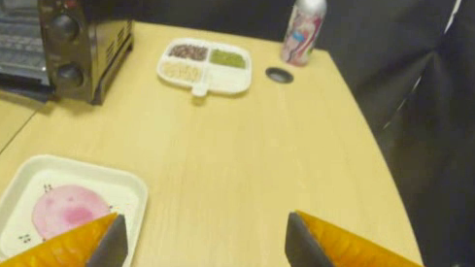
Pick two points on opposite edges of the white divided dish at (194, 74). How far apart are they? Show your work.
True size ≈ 16.2 cm
Edges: (159, 59), (250, 78)
Apparent size = √((250 - 159)² + (78 - 59)²) = 93 px
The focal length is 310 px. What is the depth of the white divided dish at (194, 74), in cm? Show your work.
Depth = focal length × true size / apparent size = 310 × 16.2 / 93 = 54.0 cm
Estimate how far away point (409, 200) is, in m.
0.743
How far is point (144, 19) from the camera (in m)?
0.747
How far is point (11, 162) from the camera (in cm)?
32.6
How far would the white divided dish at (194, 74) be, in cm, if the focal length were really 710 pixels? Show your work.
Depth = focal length × true size / apparent size = 710 × 16.2 / 93 = 123.7 cm
